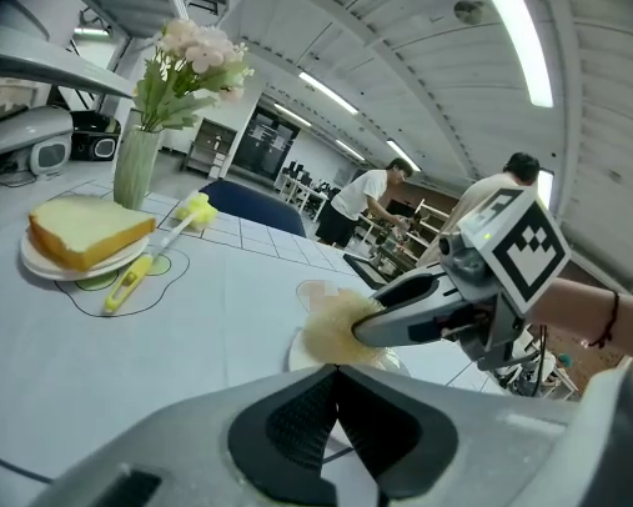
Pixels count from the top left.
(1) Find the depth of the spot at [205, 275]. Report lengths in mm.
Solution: 214 mm
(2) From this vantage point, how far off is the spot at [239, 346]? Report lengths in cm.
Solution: 15.1 cm
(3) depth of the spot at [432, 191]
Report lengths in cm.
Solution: 430.6 cm
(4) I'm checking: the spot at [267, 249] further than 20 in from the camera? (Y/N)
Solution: N
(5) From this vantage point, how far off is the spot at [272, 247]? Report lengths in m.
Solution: 0.377 m
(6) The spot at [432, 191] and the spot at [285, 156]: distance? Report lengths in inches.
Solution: 157.1 in
